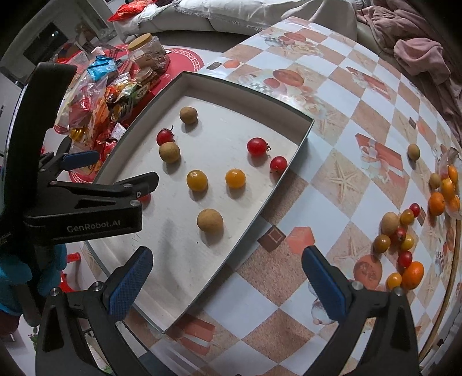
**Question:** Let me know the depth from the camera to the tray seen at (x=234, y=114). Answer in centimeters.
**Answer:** 22.2 cm

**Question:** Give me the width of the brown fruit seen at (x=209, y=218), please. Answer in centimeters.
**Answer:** 2.6 cm

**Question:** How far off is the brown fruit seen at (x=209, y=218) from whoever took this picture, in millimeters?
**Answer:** 175 mm

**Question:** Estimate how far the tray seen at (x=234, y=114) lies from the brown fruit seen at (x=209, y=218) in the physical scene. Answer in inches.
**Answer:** 5.7 in

